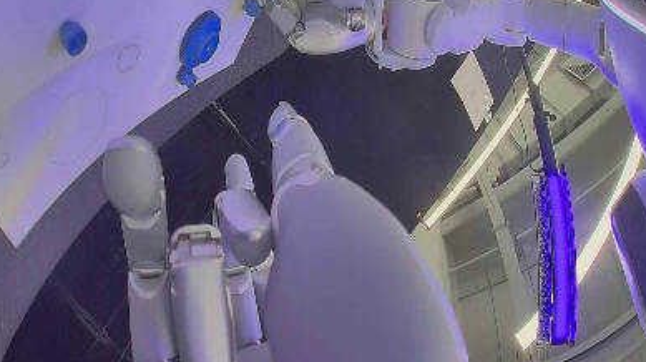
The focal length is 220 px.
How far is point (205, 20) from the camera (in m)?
0.200
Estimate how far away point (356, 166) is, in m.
1.149
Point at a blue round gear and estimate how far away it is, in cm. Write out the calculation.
Position in the image: (201, 39)
Opposite edges: (187, 67), (214, 14)
Apparent size = √((214 - 187)² + (67 - 14)²) = 59 px
True size ≈ 5.8 cm
Depth = focal length · true size / apparent size = 220 · 5.8 / 59 = 21.6 cm
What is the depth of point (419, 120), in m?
1.054
